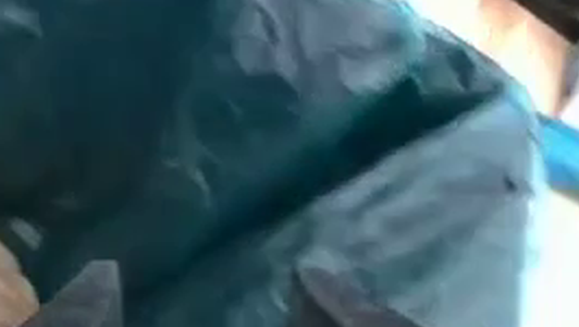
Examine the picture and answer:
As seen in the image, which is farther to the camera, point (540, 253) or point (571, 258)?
point (571, 258)

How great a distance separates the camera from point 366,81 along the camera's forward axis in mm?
166

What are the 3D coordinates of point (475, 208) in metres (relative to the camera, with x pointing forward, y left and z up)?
(0.164, -0.039, -0.010)

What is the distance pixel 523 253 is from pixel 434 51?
4.8 centimetres

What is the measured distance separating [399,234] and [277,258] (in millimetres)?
31

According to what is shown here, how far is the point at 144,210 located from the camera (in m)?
0.200

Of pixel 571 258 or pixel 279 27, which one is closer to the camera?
pixel 279 27

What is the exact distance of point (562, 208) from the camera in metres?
0.516

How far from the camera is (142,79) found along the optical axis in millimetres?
171

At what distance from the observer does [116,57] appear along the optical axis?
0.167 meters

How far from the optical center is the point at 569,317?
0.484 metres

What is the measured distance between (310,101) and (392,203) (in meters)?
0.031

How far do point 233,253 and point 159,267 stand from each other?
3.0 cm

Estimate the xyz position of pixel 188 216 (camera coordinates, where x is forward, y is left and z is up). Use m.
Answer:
(0.195, 0.029, -0.015)

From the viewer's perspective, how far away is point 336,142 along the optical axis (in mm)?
176

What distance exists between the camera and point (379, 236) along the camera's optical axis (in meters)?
0.170

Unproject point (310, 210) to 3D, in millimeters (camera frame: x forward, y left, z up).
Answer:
(181, -4, -12)

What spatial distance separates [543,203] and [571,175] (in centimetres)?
37.8

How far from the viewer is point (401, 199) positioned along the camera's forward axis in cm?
17.1

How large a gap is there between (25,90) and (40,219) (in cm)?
5.8
